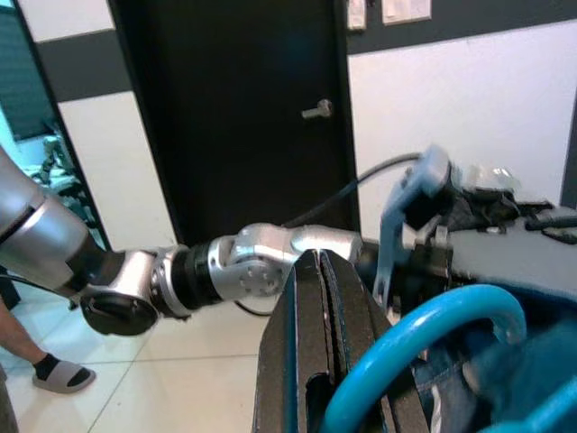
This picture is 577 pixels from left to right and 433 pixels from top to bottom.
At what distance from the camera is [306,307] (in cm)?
7.9

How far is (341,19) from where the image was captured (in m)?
1.240

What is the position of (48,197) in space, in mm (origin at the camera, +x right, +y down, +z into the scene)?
(-221, -13, 338)

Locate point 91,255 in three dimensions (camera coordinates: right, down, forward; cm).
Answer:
(-19.4, 4.4, 36.3)

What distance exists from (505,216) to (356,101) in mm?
623

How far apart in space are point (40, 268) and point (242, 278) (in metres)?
0.181

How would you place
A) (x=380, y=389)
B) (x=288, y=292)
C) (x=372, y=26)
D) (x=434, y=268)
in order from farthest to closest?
(x=372, y=26)
(x=434, y=268)
(x=288, y=292)
(x=380, y=389)

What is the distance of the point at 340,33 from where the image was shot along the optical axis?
125.6cm

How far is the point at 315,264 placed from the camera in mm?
94

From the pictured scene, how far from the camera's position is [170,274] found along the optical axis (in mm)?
368

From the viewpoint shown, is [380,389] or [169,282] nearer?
[380,389]

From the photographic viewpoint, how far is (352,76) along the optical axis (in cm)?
126.7

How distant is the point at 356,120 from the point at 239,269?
1.066 m

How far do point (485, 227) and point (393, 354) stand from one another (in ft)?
4.254

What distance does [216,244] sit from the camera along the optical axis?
0.372 metres

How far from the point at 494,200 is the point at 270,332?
1.326 meters

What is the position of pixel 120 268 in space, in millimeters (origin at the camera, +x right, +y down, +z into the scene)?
(-169, 58, 370)

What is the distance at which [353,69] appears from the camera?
1.262m

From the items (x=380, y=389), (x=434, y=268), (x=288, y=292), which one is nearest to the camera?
(x=380, y=389)

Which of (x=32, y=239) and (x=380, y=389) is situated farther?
(x=32, y=239)

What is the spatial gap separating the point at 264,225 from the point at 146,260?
0.426ft

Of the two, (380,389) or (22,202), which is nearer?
(380,389)

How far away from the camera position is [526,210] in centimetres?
125.7
